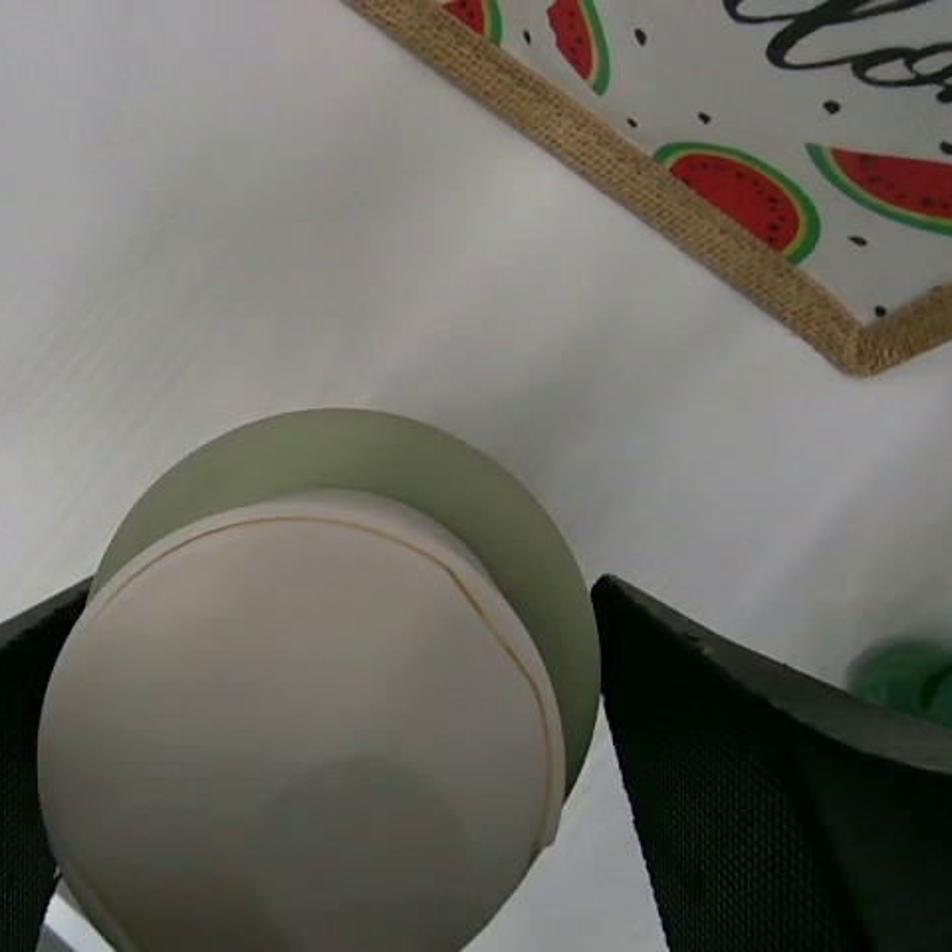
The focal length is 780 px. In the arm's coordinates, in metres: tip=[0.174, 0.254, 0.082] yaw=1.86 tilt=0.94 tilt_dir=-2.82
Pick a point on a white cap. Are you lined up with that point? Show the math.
White cap: pixel (302, 744)
Where the gripper would land if it went straight down: (351, 588)
Gap right in the image ≈ -0.001 m
Gap up in the image ≈ -0.009 m
Image right, in the arm's axes = (cos(yaw), sin(yaw)) = (cos(1.86), sin(1.86)) = (-0.285, 0.958)
Image up, in the arm's axes = (-sin(yaw), cos(yaw)) = (-0.958, -0.285)
Move = gap right · image right + gap up · image up = -0.001 · (-0.285, 0.958) + (-0.009) · (-0.958, -0.285) = (0.009, 0.002) m
Goal = tip + move = (0.174, 0.254) + (0.009, 0.002) = (0.183, 0.256) m
Distance to move = √(0.009² + 0.002²) = 0.009 m
Lined up (within 0.02 m)? 0.009 < 0.02, so yes
